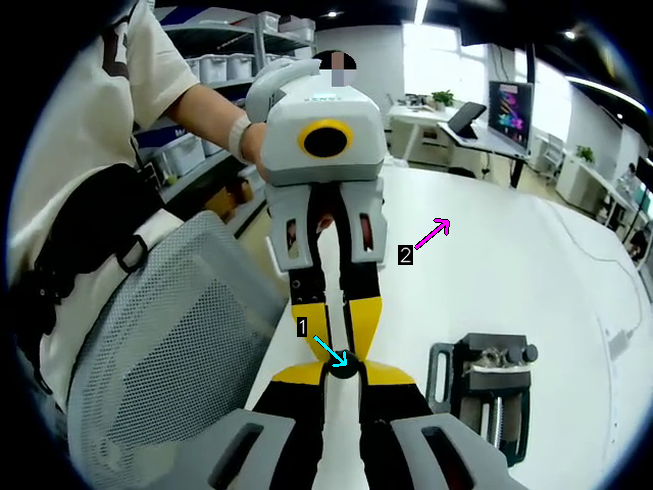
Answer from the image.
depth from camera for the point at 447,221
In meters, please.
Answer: 0.377 m
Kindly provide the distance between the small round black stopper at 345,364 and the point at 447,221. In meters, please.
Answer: 0.360 m
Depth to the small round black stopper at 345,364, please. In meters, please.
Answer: 0.116 m
